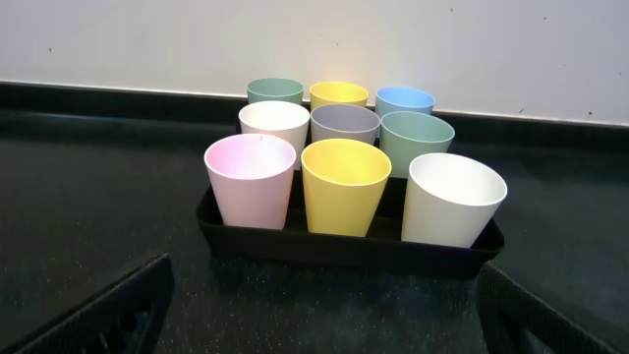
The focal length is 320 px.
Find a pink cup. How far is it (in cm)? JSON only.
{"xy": [250, 158], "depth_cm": 29.4}
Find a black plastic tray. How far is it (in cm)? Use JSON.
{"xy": [378, 252], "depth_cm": 26.7}
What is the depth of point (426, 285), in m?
0.277
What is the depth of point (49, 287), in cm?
25.7
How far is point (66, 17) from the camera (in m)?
0.464
